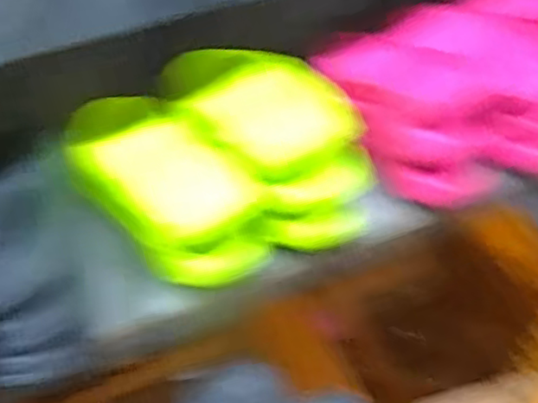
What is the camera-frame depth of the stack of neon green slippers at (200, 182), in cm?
66.2
